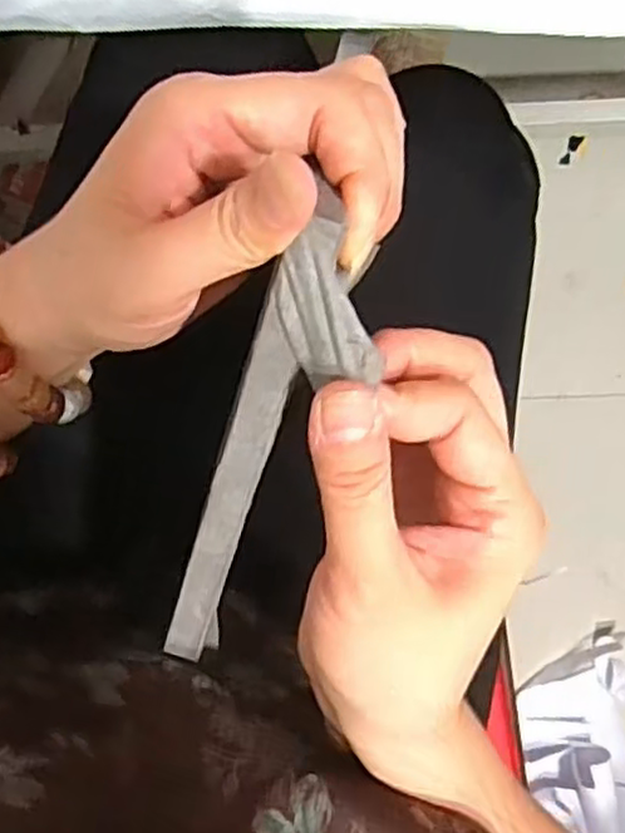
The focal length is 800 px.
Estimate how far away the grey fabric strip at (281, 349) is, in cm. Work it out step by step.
Endpoints: (334, 191), (195, 661)
Actual span: about 15.2 cm
Span in pixels = sqrt((334 - 195)^2 + (661 - 191)^2) = 490 px
Depth = focal length * actual span / span in pixels = 800 * 15.2 / 490 = 24.8 cm
